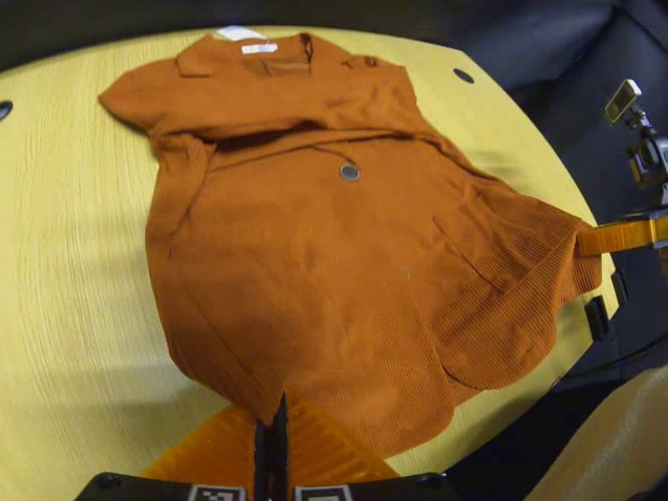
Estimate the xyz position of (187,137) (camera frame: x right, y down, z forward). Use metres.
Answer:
(-0.131, -0.121, 0.274)

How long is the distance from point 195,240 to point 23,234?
0.174 m

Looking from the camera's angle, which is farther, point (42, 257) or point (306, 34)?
point (306, 34)

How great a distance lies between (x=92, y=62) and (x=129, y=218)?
30.6cm

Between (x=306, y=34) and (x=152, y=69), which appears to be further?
(x=306, y=34)

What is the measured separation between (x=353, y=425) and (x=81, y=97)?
19.52 inches

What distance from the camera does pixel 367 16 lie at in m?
0.444

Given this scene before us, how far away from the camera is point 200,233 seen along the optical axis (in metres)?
0.264

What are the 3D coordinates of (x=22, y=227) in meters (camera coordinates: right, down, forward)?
(-0.284, -0.029, 0.210)

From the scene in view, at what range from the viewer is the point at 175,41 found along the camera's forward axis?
1.153 feet

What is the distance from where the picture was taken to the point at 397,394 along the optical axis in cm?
26.1

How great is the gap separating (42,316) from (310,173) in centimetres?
29.6

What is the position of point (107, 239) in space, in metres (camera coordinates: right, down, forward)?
(-0.195, -0.013, 0.243)

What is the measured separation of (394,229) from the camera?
338 mm

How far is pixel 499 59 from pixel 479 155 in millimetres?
493

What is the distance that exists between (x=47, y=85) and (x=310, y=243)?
0.427 m

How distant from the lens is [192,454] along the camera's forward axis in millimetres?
80

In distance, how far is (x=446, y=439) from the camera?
0.895 feet

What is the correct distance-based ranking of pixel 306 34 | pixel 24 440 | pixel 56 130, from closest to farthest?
pixel 24 440, pixel 56 130, pixel 306 34

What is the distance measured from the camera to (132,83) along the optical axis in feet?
0.975

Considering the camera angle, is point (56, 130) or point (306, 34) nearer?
point (56, 130)

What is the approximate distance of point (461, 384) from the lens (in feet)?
0.907

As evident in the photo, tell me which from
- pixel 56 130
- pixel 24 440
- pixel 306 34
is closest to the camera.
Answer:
pixel 24 440
